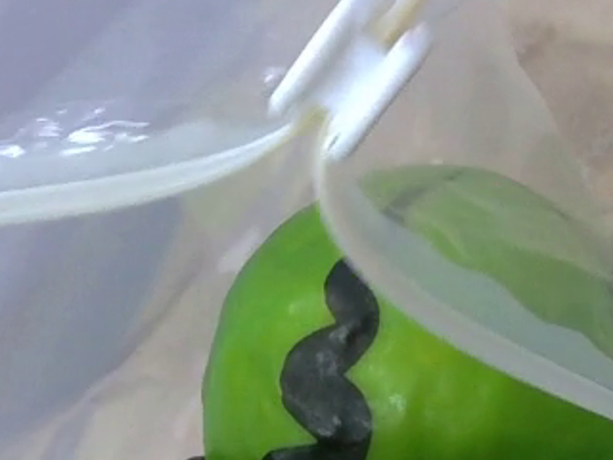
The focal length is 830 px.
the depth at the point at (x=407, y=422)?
104mm
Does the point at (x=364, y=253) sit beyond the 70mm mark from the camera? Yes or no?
yes
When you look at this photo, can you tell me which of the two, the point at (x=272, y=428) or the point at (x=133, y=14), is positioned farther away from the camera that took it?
the point at (x=133, y=14)
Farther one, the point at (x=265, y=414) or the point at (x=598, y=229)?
the point at (x=598, y=229)
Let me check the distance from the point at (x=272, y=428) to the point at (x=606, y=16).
227mm
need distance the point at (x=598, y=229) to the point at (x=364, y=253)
173mm
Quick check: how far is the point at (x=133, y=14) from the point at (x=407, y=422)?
399mm
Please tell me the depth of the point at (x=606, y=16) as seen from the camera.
282mm
